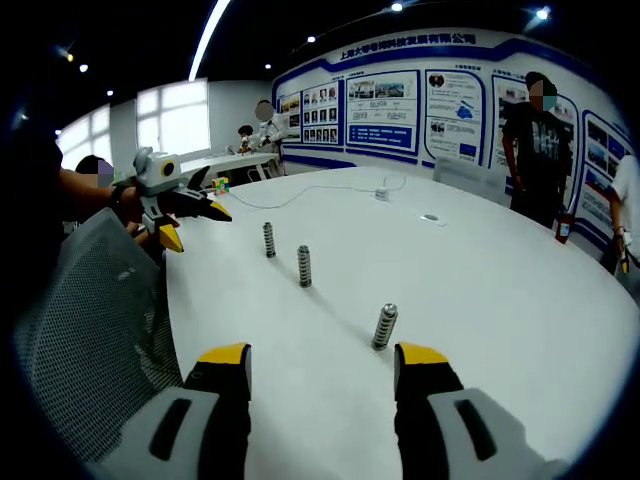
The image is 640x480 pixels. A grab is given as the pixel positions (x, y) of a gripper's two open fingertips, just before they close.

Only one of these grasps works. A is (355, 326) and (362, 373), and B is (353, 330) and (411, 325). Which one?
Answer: B

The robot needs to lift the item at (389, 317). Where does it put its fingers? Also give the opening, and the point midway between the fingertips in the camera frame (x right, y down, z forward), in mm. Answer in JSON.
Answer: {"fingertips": [[378, 310], [389, 351]], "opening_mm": 50, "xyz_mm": [56, 78, 181]}

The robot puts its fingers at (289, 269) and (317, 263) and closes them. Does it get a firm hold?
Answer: Yes

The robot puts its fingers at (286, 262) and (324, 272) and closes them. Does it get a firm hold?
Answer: Yes

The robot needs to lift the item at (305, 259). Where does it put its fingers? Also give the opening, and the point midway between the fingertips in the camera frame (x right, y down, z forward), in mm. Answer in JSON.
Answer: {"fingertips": [[292, 267], [316, 268]], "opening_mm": 31, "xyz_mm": [-25, 27, 269]}

